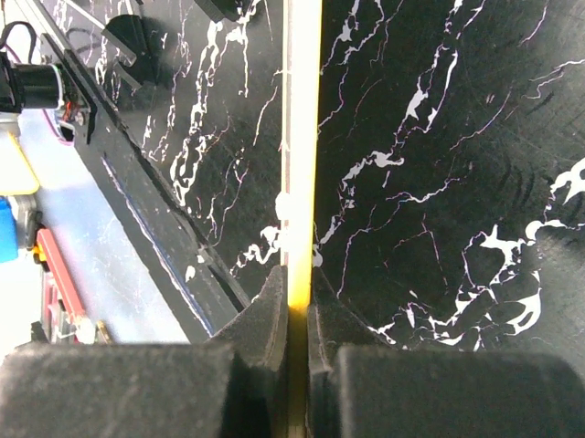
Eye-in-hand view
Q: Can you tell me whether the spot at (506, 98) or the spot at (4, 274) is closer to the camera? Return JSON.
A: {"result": "spot at (506, 98)"}
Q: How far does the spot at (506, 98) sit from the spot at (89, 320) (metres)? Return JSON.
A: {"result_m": 0.847}
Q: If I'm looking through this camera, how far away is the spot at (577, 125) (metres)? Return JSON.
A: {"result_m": 0.169}
